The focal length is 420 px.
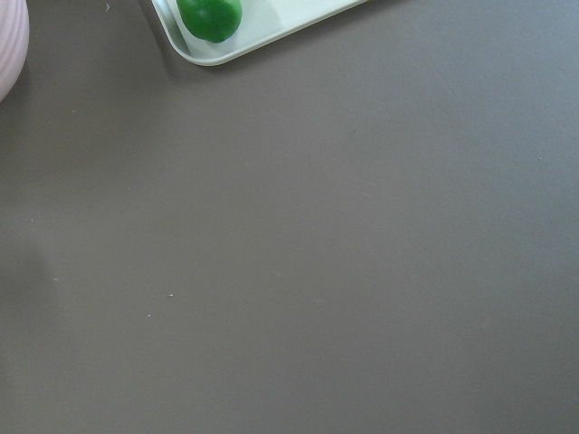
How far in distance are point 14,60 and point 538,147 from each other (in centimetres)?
41.0

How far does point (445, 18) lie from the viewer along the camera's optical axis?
1.185 feet

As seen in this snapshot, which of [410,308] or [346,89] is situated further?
[346,89]

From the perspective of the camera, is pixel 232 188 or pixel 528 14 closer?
pixel 232 188

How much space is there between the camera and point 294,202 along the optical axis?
0.337 metres

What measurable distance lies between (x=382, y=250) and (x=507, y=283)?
0.331ft

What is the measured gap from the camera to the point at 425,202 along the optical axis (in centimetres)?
33.7

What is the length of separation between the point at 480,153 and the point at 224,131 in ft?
0.689

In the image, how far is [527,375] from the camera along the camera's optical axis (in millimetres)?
317

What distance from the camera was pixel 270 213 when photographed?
33.6cm

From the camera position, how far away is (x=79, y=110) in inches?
13.71

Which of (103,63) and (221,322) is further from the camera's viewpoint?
(103,63)

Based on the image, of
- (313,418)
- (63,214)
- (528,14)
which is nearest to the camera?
(313,418)

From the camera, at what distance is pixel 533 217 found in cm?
33.6

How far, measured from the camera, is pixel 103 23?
1.182 feet

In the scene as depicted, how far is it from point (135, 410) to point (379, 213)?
0.783 ft

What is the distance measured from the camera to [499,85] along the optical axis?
352 millimetres

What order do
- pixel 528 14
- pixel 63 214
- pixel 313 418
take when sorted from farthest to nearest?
pixel 528 14 > pixel 63 214 > pixel 313 418

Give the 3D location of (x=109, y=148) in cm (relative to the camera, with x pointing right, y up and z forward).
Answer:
(-14.7, 5.8, 34.4)

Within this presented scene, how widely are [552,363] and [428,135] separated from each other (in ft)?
0.659

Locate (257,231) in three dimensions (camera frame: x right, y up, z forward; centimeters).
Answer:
(-2.6, -0.9, 33.4)

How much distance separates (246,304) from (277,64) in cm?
20.0

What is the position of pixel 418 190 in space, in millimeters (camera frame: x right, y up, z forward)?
(103, 24, 339)
